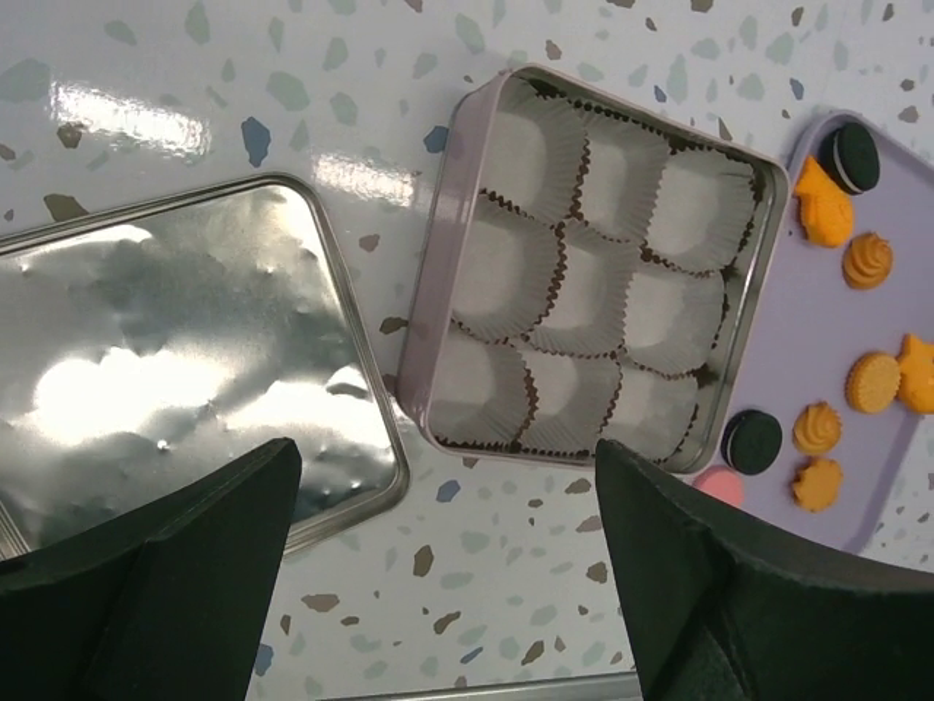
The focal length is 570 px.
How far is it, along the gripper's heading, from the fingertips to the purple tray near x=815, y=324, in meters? About 0.208 m.
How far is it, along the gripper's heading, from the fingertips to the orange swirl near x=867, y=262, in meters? About 0.235 m.
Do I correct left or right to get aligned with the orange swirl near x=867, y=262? Should be right.
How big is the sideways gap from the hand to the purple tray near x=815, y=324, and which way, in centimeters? Looks like 25.6 cm to the right.
